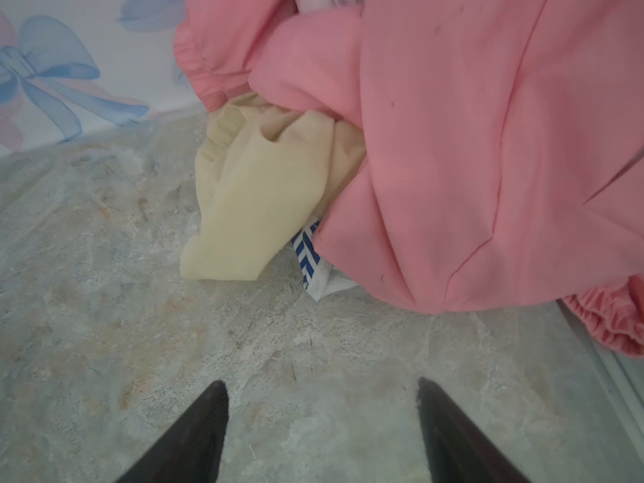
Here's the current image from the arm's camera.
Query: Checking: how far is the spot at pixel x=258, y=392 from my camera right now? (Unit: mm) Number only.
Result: 230
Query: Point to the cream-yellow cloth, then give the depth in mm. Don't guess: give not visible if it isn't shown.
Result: x=258, y=196, 182 millimeters
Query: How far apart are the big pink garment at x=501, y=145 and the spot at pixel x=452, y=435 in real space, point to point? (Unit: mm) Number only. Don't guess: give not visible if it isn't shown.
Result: 129
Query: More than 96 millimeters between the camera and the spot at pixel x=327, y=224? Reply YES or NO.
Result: YES
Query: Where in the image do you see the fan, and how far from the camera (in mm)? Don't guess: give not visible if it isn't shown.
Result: not visible
